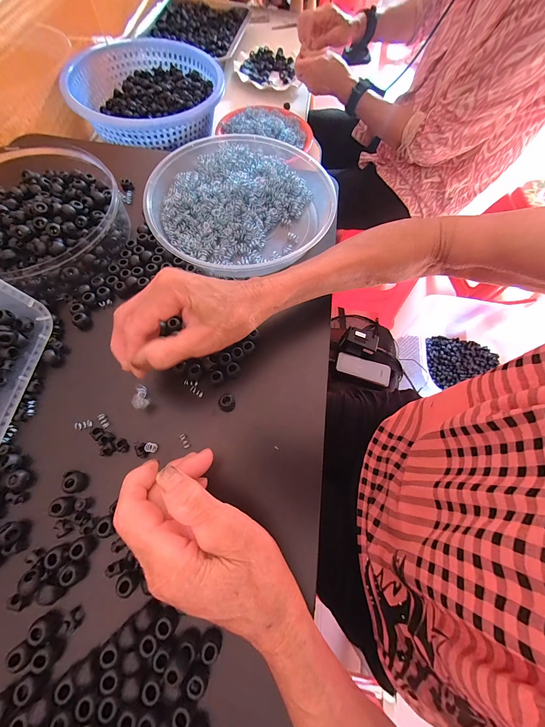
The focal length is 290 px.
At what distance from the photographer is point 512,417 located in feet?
0.81

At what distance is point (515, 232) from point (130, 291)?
37.9cm

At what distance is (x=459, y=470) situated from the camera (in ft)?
0.99

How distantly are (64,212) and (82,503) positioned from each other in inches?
11.97

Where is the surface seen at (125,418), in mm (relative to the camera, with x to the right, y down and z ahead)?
(-146, 51, 287)

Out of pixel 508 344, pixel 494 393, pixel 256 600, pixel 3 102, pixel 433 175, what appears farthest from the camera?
pixel 508 344

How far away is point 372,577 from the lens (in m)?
0.36

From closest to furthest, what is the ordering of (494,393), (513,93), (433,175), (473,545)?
(473,545)
(494,393)
(513,93)
(433,175)

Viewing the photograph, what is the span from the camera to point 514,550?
0.21 meters

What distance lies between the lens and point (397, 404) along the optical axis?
0.49 meters

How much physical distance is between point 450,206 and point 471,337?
676 millimetres

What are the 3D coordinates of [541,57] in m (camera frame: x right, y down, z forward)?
(0.391, -0.448, 0.389)

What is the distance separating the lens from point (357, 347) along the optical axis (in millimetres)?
716

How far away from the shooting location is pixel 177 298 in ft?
0.68

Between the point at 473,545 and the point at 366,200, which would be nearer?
the point at 473,545

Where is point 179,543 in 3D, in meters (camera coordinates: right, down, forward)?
(-0.055, 0.102, 0.177)

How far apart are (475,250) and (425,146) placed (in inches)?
18.31

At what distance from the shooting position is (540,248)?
22.3cm

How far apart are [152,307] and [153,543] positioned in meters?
0.15

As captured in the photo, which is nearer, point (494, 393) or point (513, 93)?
point (494, 393)

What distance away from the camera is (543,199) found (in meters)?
0.91

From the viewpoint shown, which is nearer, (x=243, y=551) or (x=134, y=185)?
(x=243, y=551)

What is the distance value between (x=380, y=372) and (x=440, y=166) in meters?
0.48
